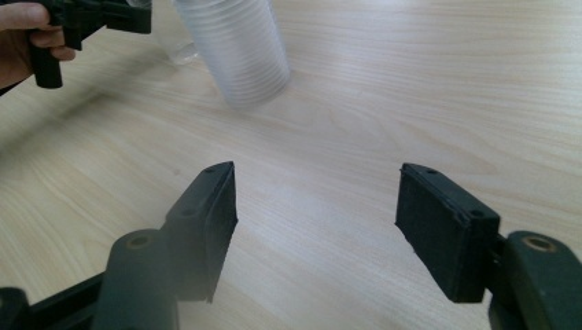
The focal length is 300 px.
**What is the true 3D distance from the spot at <515, 215> to the spot at <293, 68>?
Options: 10.4cm | 89.8cm | 21.4cm | 43.8cm**
21.4cm

**Out of the spot at <115, 237> and the spot at <250, 253>, which one is the farther away?
Options: the spot at <250, 253> | the spot at <115, 237>**
the spot at <115, 237>

**Depth estimate for the spot at <515, 215>, please.
Options: 15.6cm | 33.6cm**
15.6cm

**The spot at <91, 182> — depth?
Options: 26.4cm | 12.6cm**
26.4cm

**Need depth of the spot at <293, 68> from the camera.
Options: 29.0cm | 13.6cm | 19.9cm**
29.0cm

**What distance separates the spot at <523, 169> from the camera?
Options: 8.1cm | 35.4cm | 16.9cm**
16.9cm

**What's the z-distance of the spot at <260, 28> from the camera?
Options: 6.1cm | 11.8cm | 22.8cm | 3.1cm**
22.8cm

